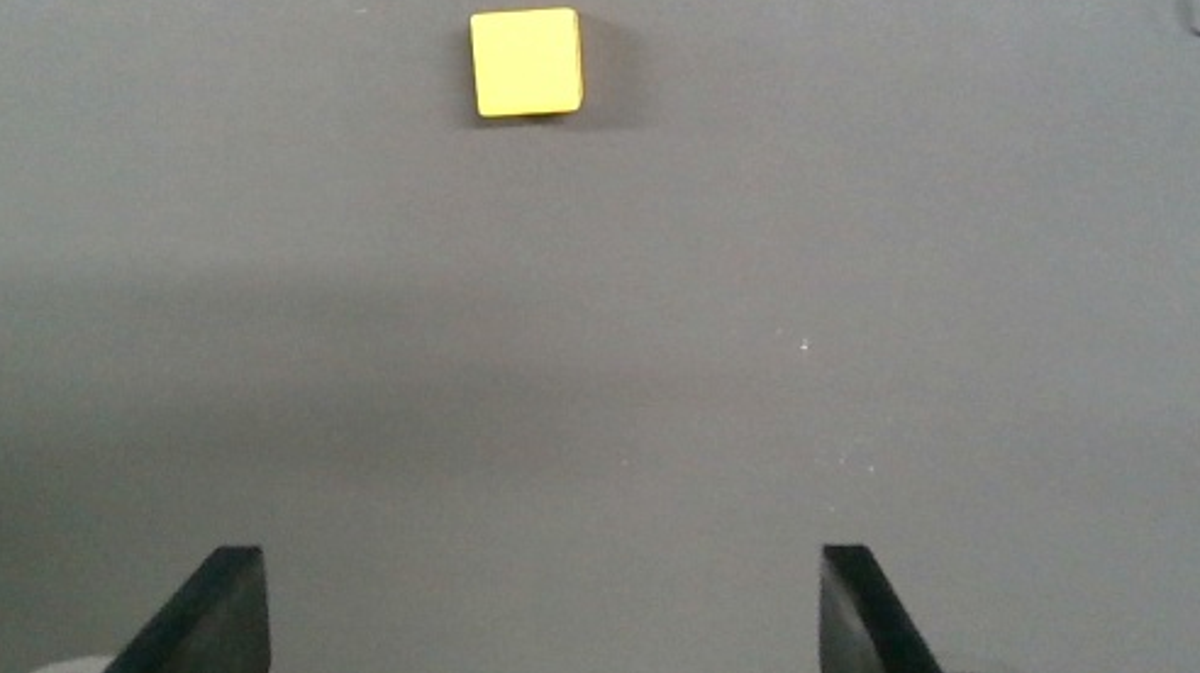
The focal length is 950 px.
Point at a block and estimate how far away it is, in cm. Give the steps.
Position in the image: (523, 47)
Edge pixels: (473, 66), (578, 60)
Apparent size = √((578 - 473)² + (66 - 60)²) = 105 px
Physical size ≈ 5.2 cm
Distance from the camera = focal length · physical size / apparent size = 950 · 5.2 / 105 = 47.0 cm
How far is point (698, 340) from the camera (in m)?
0.546
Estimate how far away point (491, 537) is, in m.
0.576
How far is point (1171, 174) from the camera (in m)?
0.518
